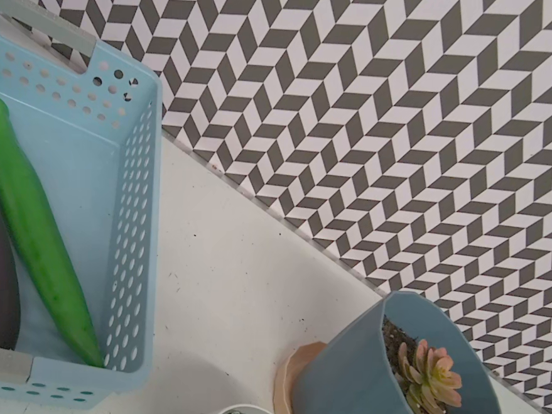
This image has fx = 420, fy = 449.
**How long would a straight line from the spot at pixel 458,298 to the blue pot located at 364,397 be? Give it in inches. Leave out the unit.**
14.2

**What's the range from the camera to the blue pot located at 364,397? Give it in inches. Leave out the unit.**
12.6

**Depth estimate for the spot at pixel 433,357, please. Give it in inches. Leave out the unit.**
14.8

**Estimate the camera's range to the spot at pixel 458,298. Give it in inches. Leave out the unit.**
24.9

**Tell me the distance from the viewpoint to the spot at pixel 301,115. Give it in inches. Leave out the unit.**
20.3

